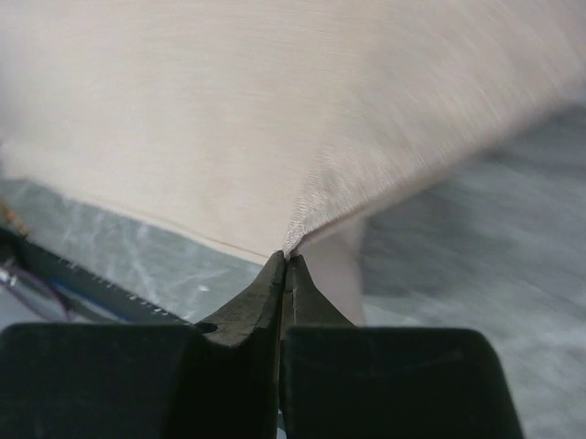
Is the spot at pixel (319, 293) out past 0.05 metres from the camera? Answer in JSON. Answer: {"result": true}
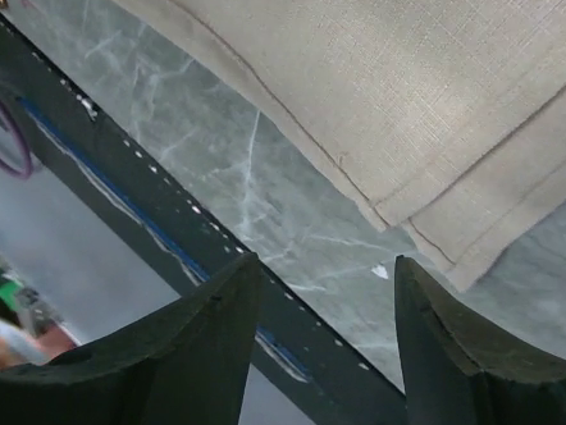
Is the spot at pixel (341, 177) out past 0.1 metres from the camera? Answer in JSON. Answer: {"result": true}
